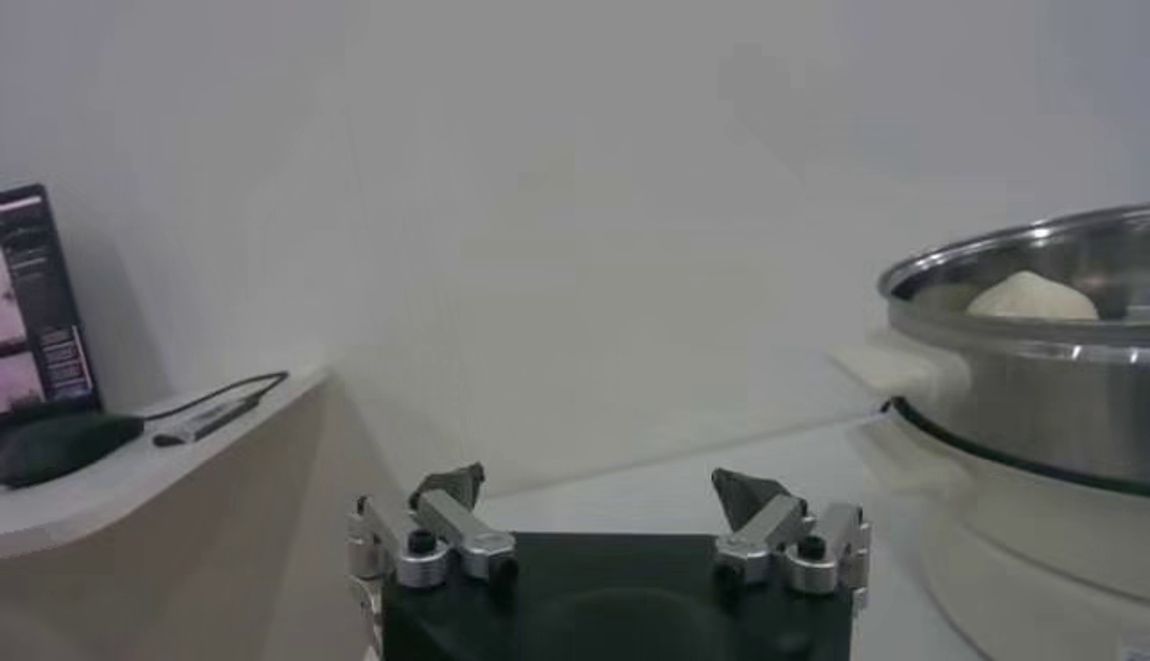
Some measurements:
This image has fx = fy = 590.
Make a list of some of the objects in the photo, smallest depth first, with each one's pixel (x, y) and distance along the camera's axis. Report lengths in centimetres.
white electric steamer pot: [1028, 439], 27.2 cm
white steamed bun: [1025, 293], 39.2 cm
black computer mouse: [40, 451], 45.6 cm

